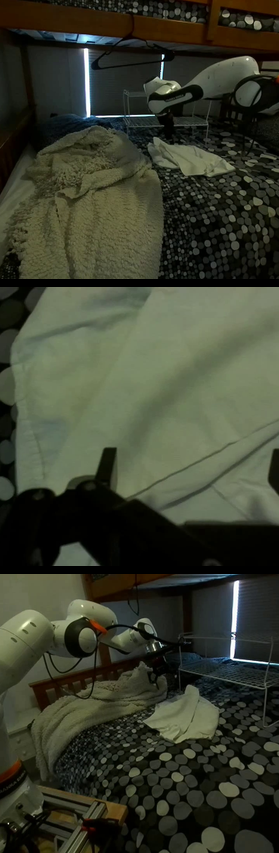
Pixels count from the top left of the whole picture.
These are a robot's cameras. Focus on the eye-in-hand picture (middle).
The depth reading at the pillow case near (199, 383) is twenty-nine centimetres.
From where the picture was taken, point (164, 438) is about twenty-nine centimetres away.
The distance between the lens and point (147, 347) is thirty-one centimetres.
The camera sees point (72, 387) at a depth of thirty-two centimetres.
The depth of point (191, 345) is thirty centimetres.
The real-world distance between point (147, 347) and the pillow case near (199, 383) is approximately seven centimetres.
